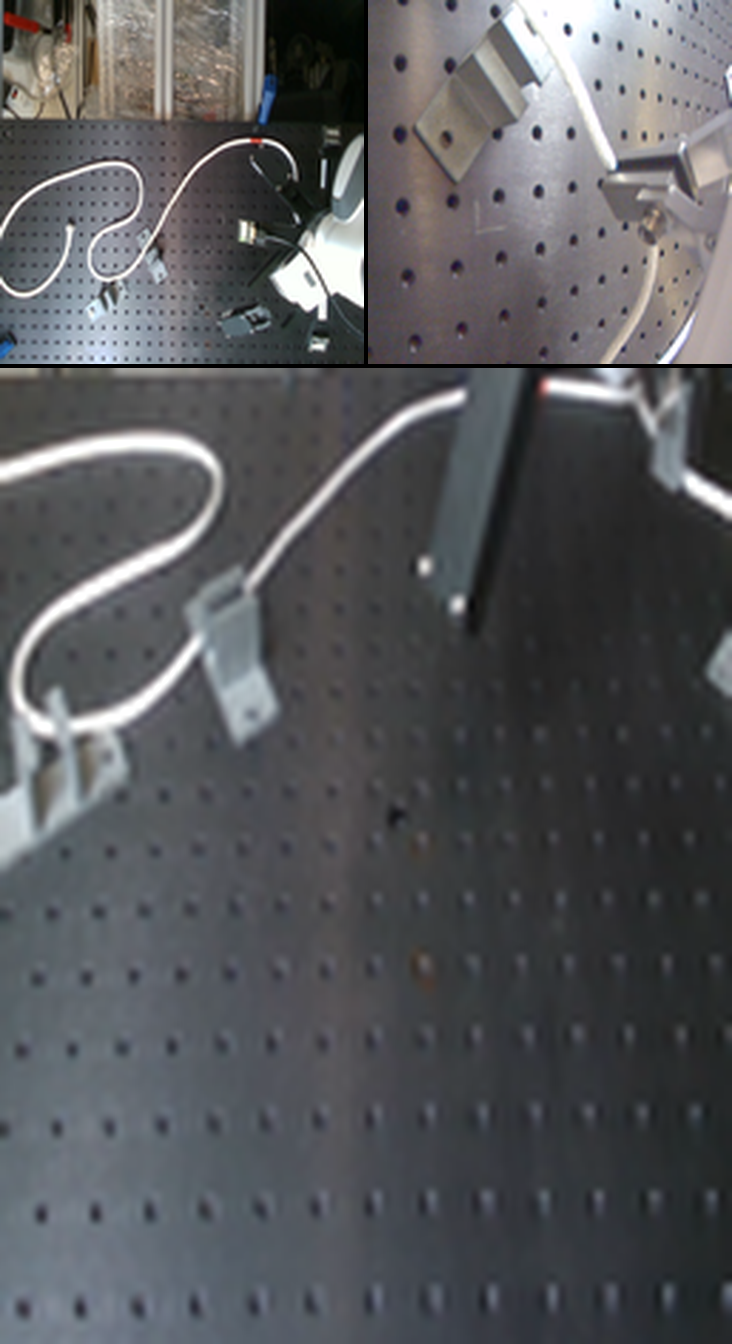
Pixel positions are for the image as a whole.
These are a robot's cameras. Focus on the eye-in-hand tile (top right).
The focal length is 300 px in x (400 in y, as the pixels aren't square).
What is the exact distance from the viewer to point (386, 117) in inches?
4.63

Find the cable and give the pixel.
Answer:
[582, 89]

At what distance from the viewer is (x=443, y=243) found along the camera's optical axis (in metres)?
0.135

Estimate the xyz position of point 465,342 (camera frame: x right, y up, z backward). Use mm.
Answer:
(-45, -62, -142)

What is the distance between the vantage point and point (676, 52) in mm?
253

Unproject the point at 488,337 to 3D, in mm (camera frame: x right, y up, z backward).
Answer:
(-34, -61, -150)

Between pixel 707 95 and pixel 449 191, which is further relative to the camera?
pixel 707 95

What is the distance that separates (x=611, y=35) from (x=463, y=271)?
0.152m

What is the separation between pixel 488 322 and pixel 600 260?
3.25 inches

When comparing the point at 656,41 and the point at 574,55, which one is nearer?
the point at 574,55

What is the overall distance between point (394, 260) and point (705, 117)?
299 mm

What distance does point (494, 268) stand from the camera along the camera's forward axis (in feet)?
0.498

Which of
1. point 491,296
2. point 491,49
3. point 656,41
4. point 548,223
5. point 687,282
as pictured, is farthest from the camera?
point 687,282

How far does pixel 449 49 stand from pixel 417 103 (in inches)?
1.00

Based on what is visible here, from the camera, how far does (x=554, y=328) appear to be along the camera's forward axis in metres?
0.176

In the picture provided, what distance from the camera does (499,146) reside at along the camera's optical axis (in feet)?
0.500

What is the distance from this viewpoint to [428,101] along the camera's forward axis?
5.09 inches

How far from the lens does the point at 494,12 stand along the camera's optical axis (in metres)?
0.155
